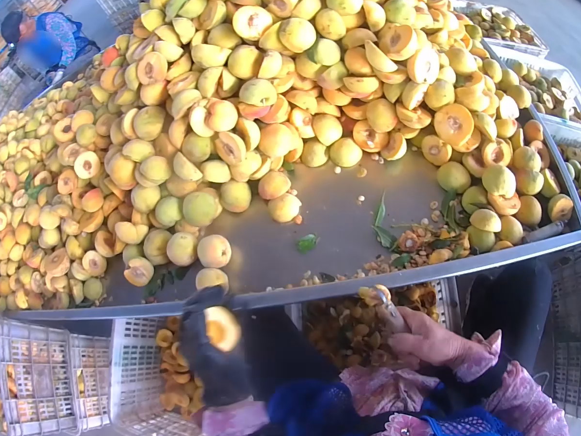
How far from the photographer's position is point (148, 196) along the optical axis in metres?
0.525

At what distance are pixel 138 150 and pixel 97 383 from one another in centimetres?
79.7

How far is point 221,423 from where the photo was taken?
0.291 meters

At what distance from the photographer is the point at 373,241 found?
487 millimetres

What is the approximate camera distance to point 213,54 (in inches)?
17.04

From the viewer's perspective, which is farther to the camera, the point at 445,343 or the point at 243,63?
the point at 243,63

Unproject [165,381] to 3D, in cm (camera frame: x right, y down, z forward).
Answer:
(-42.0, 53.6, 81.9)

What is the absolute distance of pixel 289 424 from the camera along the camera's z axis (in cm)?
38.6

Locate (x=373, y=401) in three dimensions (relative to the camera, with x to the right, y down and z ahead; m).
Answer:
(0.113, 0.242, 0.330)

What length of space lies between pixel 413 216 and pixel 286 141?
0.839ft

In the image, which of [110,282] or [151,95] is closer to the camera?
[151,95]

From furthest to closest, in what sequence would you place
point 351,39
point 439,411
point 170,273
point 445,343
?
point 170,273 → point 351,39 → point 445,343 → point 439,411

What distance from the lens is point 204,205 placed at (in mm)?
522

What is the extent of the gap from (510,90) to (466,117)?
0.741 ft

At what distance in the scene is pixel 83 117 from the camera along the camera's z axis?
1.906 feet

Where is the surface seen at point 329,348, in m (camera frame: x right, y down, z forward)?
(0.089, 0.289, 0.612)

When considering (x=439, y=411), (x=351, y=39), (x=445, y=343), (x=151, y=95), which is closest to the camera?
(x=439, y=411)

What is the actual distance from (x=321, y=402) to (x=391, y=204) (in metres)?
0.352

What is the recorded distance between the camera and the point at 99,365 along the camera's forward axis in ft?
2.501

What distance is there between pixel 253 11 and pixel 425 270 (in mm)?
498

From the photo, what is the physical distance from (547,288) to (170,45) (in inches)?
30.78

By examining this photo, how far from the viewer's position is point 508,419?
0.236 meters

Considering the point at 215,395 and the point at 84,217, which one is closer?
the point at 215,395
